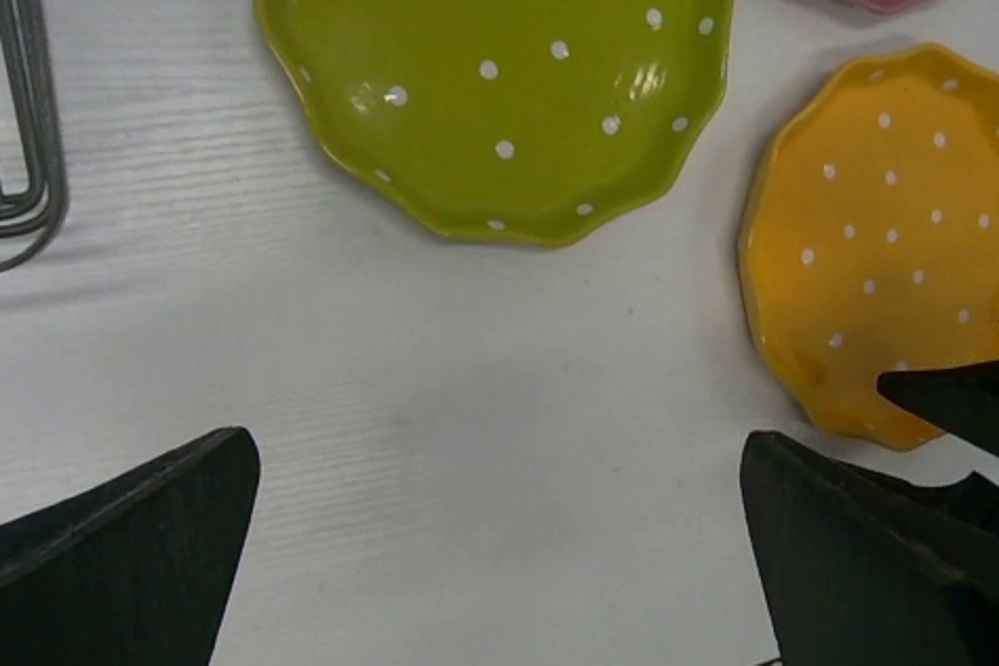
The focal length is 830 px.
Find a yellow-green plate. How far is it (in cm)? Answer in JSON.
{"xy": [492, 9], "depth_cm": 32.3}
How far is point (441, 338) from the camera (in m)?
0.339
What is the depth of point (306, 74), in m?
0.294
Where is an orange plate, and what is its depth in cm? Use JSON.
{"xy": [900, 243], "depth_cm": 40.7}
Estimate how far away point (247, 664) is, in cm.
32.9
